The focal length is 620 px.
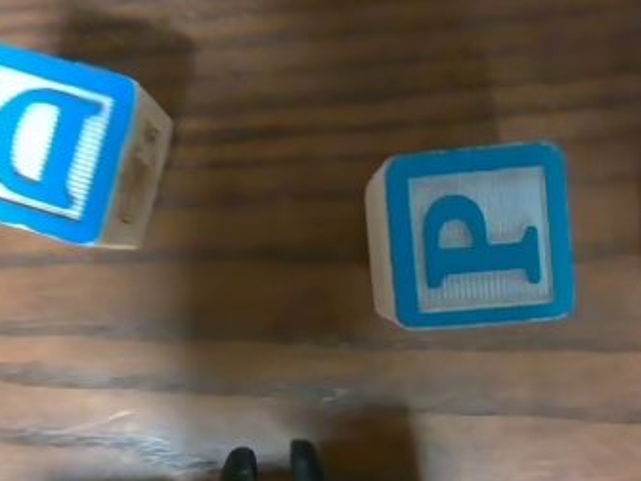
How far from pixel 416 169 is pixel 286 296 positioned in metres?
0.044

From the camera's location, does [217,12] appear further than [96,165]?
Yes

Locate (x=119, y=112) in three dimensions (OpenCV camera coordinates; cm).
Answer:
(-3.5, -2.2, 10.5)

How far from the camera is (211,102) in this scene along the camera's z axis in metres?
0.136

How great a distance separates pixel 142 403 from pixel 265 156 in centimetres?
6.1

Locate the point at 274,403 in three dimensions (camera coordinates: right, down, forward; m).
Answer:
(-0.010, 0.036, 0.134)

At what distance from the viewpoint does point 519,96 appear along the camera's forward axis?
0.139 metres

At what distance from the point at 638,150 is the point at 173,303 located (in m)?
0.105

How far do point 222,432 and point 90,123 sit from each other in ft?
0.233

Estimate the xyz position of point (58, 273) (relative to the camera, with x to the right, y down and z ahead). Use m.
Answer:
(-0.059, 0.007, 0.133)

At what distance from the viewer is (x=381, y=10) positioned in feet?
0.456

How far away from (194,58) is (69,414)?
8.4 centimetres

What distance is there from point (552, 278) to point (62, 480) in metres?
0.110

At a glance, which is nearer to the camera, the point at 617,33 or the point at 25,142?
the point at 25,142

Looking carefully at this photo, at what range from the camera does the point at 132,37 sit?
0.136m

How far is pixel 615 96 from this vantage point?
140mm

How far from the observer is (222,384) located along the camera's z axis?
13.4cm

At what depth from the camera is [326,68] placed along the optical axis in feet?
0.452

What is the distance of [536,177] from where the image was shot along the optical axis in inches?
4.25

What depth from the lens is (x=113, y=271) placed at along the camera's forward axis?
0.134 meters

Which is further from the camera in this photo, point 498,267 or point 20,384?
point 20,384
